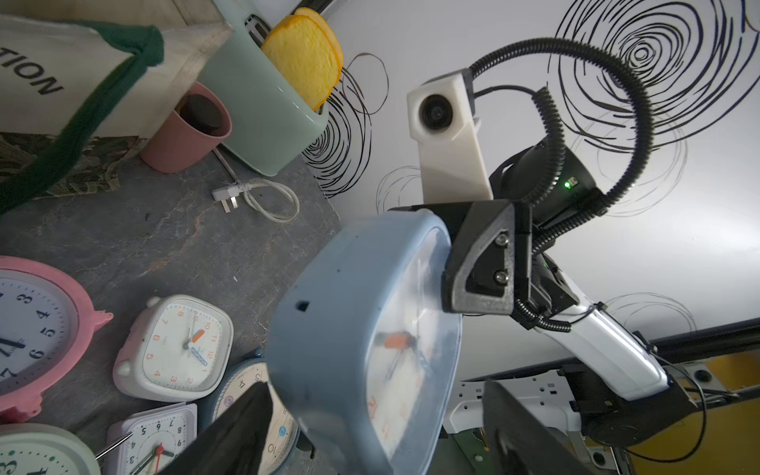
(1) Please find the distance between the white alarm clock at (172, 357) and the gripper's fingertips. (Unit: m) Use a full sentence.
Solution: The separation between the fingertips and the white alarm clock at (172, 357) measures 0.270 metres.
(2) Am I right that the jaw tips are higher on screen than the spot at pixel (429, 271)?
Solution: No.
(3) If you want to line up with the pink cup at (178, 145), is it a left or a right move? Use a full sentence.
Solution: Horizontally, the pink cup at (178, 145) is offset from the gripper to the left.
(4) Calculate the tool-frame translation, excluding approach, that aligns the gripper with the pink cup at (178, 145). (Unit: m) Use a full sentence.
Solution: The gripper should go 0.239 metres to the left and 0.039 metres up.
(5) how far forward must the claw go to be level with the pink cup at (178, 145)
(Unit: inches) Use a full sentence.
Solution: The fingertips would draw level with the pink cup at (178, 145) after a forward move of 10.7 inches.
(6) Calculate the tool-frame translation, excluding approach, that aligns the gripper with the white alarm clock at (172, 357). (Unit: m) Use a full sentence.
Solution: It's 0.203 metres to the left and 0.128 metres down in the gripper's frame.
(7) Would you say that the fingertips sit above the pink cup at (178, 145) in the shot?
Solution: No.
